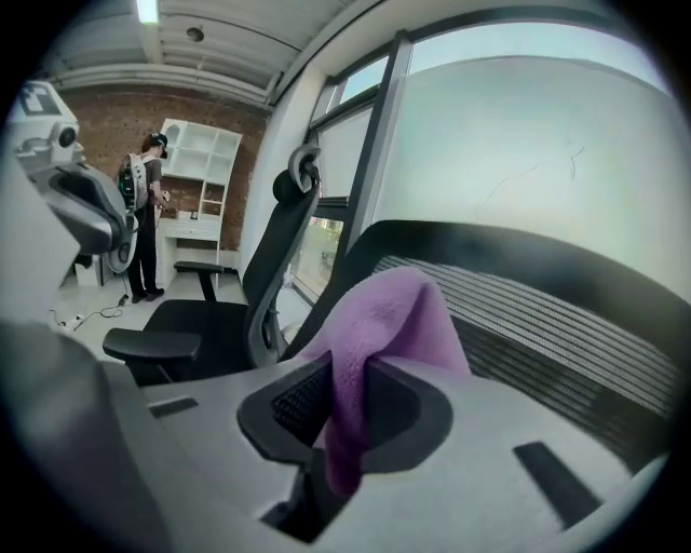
(1) Tell me the distance between the camera and the point at [230, 279]. Tell me briefly.
Solution: 201.6 cm, roughly.
(2) is the camera less than 200 cm away from the point at [369, 148]
(Y/N)
Solution: Y
(3) Looking at this photo, what's the depth of the point at [319, 152]? Tell me briefly.
Solution: 44.3 cm.
(4) Determine whether the point at [293, 125] is positioned at a distance of less than 90 cm from the camera. (Y/N)
Solution: N
(5) In this photo, does the point at [278, 258] lie less than 60 cm from the point the shot was taken from? (Y/N)
Solution: Y
